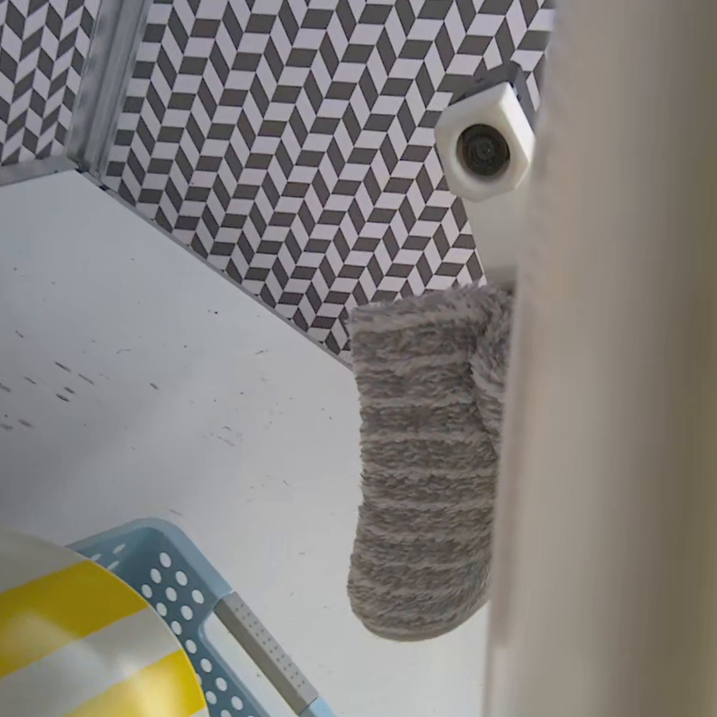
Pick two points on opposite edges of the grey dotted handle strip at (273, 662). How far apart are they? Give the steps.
Actual span ≈ 8.0 cm
Endpoints: (222, 598), (308, 705)
Span in the image = √((308 − 222)² + (705 − 598)²) = 137 px
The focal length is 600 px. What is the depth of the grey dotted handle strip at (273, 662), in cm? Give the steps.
Distance = focal length × actual span ÷ span in the image = 600 × 8.0 ÷ 137 = 35.0 cm
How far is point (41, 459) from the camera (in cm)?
45.2
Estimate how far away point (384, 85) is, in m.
0.640
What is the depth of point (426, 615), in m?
0.221
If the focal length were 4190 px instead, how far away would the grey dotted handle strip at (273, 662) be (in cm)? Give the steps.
Distance = focal length × actual span ÷ span in the image = 4190 × 8.0 ÷ 137 = 244.7 cm
